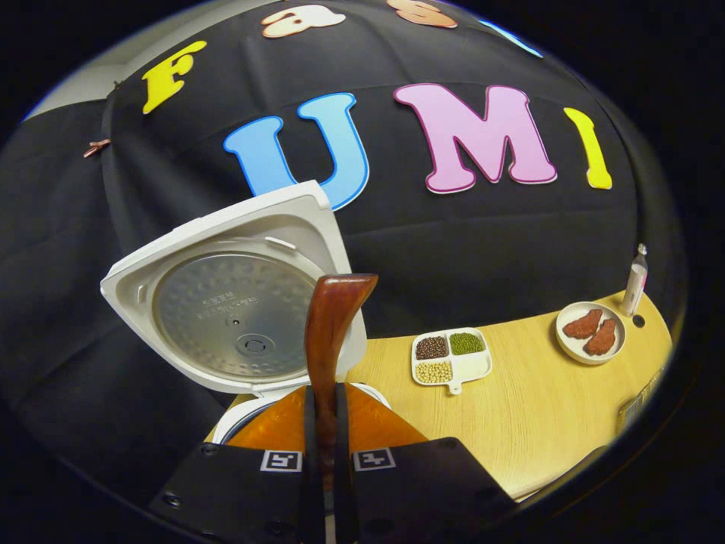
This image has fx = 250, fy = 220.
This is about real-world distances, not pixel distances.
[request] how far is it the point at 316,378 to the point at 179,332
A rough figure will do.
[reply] 161 millimetres
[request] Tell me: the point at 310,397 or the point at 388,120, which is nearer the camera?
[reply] the point at 310,397
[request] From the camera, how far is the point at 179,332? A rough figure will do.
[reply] 173 millimetres
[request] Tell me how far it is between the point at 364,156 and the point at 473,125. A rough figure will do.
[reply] 277 millimetres
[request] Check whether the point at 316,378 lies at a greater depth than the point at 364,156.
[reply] no
